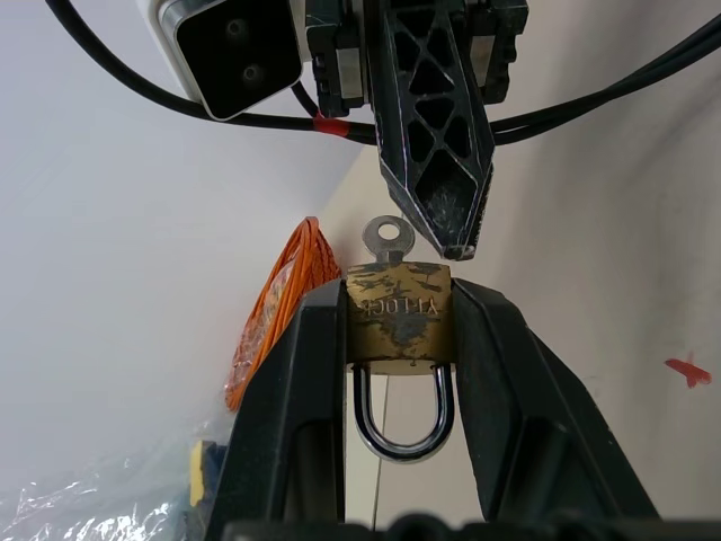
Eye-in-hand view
| line length the key at (x=388, y=238) to the brass padlock at (x=399, y=318) | 0.023 m. |
| lens-to-key at (x=388, y=238) distance | 0.107 m. |
| lens-to-brass padlock at (x=399, y=318) distance | 0.091 m. |
| distance camera to pixel (x=239, y=189) | 0.776 m. |
| direct distance pixel (x=239, y=189)–pixel (x=177, y=499) | 0.493 m. |
| depth to pixel (x=546, y=268) | 0.232 m. |
